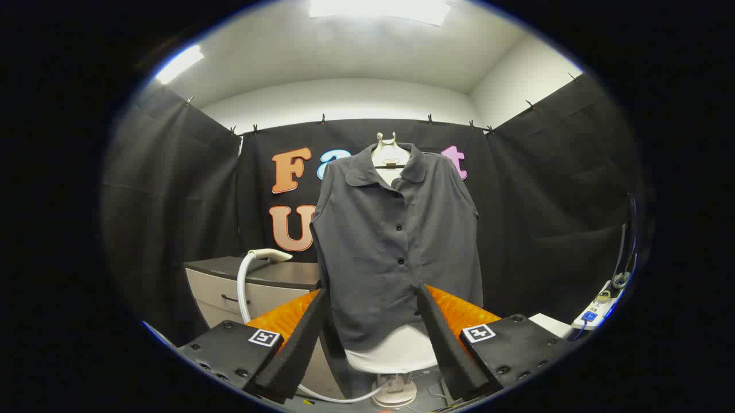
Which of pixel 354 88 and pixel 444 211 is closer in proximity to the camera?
pixel 444 211

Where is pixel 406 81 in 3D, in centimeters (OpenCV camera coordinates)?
(45.8, -202.3, 186.7)

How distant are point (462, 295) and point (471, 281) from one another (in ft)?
0.16

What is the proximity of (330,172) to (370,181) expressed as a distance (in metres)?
0.13

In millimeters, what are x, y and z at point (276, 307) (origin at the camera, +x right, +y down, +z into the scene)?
(-263, 294, 407)

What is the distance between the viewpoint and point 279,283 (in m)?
0.43

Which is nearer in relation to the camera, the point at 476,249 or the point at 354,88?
the point at 476,249

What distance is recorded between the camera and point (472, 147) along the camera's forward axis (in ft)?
4.21

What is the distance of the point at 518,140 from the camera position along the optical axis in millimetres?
1094

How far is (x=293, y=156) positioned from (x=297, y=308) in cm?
124.9

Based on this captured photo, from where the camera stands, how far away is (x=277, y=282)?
1.407 feet

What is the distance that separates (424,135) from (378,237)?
1142mm

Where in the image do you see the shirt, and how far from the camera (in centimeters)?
(396, 241), 46.3 centimeters

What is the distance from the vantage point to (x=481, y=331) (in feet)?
0.21

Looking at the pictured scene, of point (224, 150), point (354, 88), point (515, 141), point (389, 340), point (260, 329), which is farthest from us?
point (354, 88)

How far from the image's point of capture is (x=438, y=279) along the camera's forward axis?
435 millimetres

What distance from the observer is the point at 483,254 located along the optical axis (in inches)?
44.49

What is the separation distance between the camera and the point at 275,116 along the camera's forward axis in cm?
149.2

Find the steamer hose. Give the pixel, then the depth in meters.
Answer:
[241, 286], 0.385 meters

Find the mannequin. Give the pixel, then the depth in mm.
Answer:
(392,154), 551 mm
